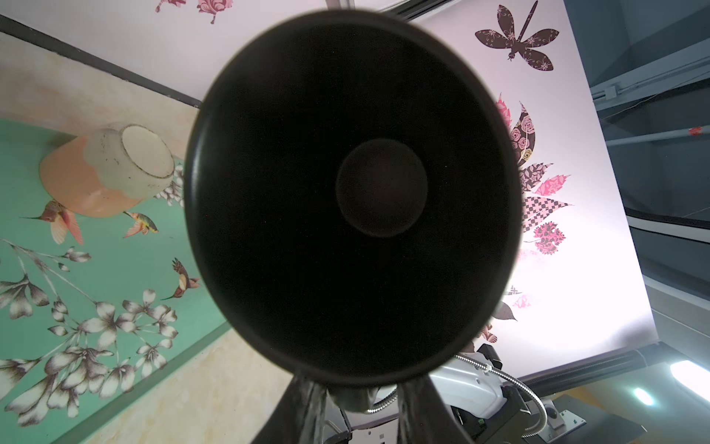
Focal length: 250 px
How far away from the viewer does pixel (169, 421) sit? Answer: 320mm
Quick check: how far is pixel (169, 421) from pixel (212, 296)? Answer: 402mm
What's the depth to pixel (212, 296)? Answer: 64mm
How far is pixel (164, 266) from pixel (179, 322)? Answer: 82mm
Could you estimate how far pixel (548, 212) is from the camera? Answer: 680mm
